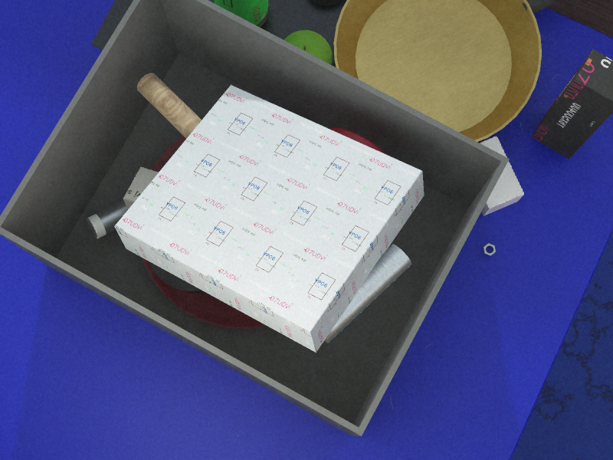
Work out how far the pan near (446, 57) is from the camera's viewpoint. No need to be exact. The estimated depth of the pan near (446, 57) from the camera is 4 feet.
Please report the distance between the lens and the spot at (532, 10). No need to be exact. The camera's distance to the spot at (532, 10) comes out to 4 feet.
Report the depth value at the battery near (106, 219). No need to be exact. In camera coordinates, the battery near (106, 219) has a depth of 4 feet.
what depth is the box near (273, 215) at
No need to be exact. The camera is separated from the box near (273, 215) by 3 feet.
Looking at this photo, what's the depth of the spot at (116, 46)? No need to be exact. Measured from the camera, the spot at (116, 46) is 4 feet away.
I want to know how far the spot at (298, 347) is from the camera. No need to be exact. The spot at (298, 347) sits 4 feet from the camera.
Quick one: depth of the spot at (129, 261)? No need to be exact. The distance from the camera to the spot at (129, 261) is 4 feet.
